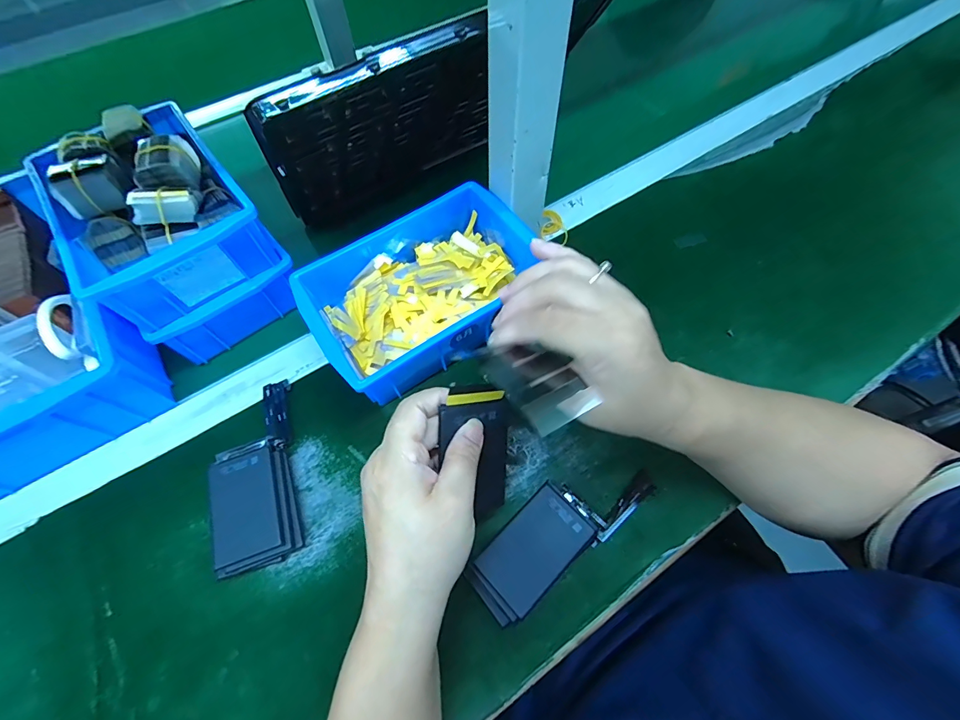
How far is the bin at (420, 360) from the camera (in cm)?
37.6
